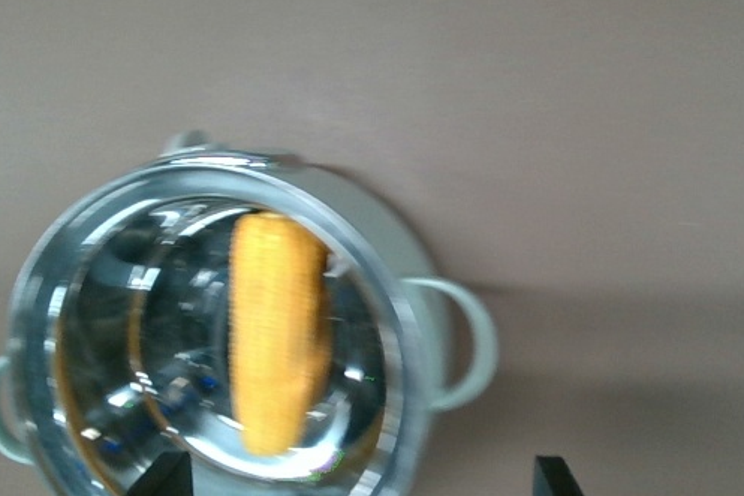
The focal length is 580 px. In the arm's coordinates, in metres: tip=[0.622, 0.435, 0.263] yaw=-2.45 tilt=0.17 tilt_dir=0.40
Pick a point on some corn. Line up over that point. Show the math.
Corn: pixel (282, 333)
Spot straight below the gripper: (424, 360)
Offset right in the picture ≈ -0.094 m
Offset up in the picture ≈ 0.003 m
Picture right, in the arm's axes = (cos(yaw), sin(yaw)) = (cos(-2.45), sin(-2.45)) = (-0.770, -0.638)
Picture up, in the arm's axes = (-sin(yaw), cos(yaw)) = (0.638, -0.770)
Move = offset right × picture right + offset up × picture up = -0.094 × (-0.770, -0.638) + 0.003 × (0.638, -0.770) = (0.074, 0.058) m
Goal = tip + move = (0.622, 0.435) + (0.074, 0.058) = (0.696, 0.493) m
Distance to move = √(0.074² + 0.058²) = 0.094 m
Lined up before the move (within 0.02 m)? 0.094 ≥ 0.02, so no
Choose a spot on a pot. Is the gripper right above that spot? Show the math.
Pot: pixel (389, 390)
Spot straight below the gripper: (424, 360)
Offset right in the picture ≈ -0.018 m
Offset up in the picture ≈ -0.016 m
Picture right, in the arm's axes = (cos(yaw), sin(yaw)) = (cos(-2.45), sin(-2.45)) = (-0.770, -0.638)
Picture up, in the arm's axes = (-sin(yaw), cos(yaw)) = (0.638, -0.770)
Move = offset right × picture right + offset up × picture up = -0.018 × (-0.770, -0.638) + (-0.016) × (0.638, -0.770) = (0.004, 0.024) m
Goal = tip + move = (0.622, 0.435) + (0.004, 0.024) = (0.626, 0.459) m
Distance to move = √(0.004² + 0.024²) = 0.024 m
Lined up (within 0.02 m)? 0.024 ≥ 0.02, so no
